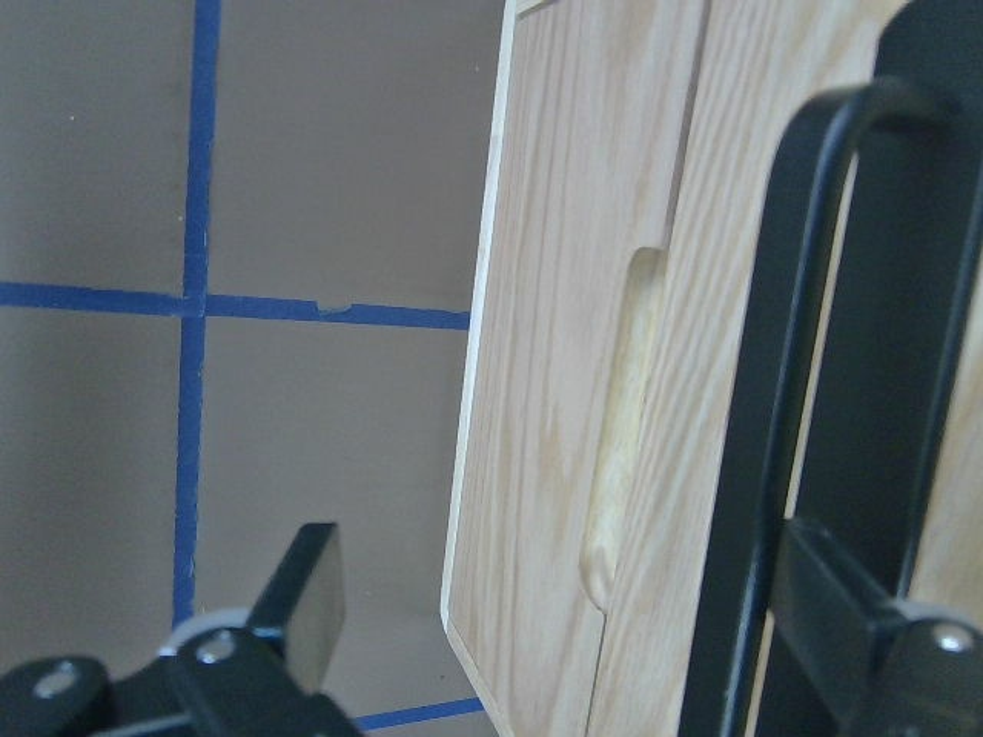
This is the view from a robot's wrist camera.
1. how far to the handle seen at (824, 134) from the fingertips
around 9.7 cm
